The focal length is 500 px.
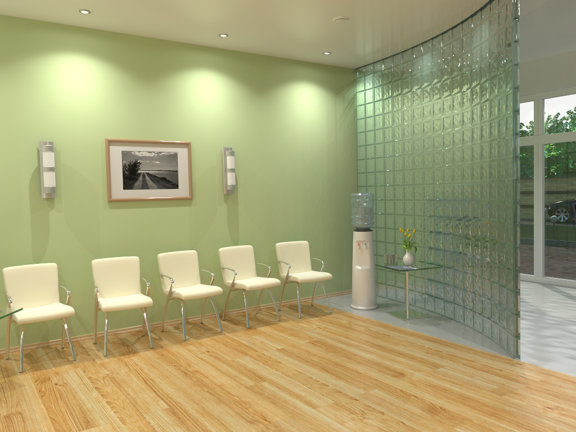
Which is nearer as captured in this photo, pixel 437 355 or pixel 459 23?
pixel 437 355

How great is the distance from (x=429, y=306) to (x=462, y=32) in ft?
10.7

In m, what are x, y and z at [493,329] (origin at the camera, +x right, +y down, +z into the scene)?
(2.05, 1.14, 5.00)

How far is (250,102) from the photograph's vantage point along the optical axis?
6463 mm

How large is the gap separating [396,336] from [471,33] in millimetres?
3296

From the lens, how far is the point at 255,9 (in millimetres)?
4921

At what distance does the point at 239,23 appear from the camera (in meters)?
5.31

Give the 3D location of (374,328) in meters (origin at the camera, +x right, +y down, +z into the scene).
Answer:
(0.97, 1.26, 5.55)

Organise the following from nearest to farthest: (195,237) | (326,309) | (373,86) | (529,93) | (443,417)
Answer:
(443,417)
(195,237)
(326,309)
(373,86)
(529,93)

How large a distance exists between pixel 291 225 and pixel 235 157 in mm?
1239

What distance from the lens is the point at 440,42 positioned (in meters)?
5.87

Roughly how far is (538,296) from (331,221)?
10.1 feet

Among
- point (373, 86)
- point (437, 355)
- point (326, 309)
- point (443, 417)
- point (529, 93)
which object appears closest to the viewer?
point (443, 417)

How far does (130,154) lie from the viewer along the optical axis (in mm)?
5627

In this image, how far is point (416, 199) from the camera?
253 inches

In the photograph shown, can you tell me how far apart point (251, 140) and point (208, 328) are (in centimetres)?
243

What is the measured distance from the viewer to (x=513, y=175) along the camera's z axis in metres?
4.39

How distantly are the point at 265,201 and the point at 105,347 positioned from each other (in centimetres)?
276

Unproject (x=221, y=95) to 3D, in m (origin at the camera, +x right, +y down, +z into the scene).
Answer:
(-0.83, -1.51, 6.24)

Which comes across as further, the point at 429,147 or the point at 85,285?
the point at 429,147

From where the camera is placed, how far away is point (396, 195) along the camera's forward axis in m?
6.79

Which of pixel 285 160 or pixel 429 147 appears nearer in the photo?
pixel 429 147

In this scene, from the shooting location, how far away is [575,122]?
292 inches
